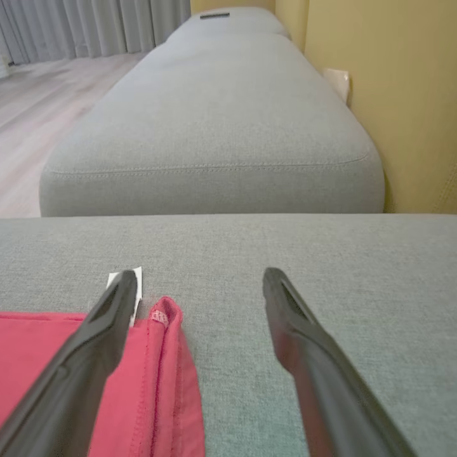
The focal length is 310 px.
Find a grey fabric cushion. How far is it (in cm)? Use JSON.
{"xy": [221, 134], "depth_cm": 48.3}
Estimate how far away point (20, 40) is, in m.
3.25
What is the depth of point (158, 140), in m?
0.49
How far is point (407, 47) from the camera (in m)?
0.43
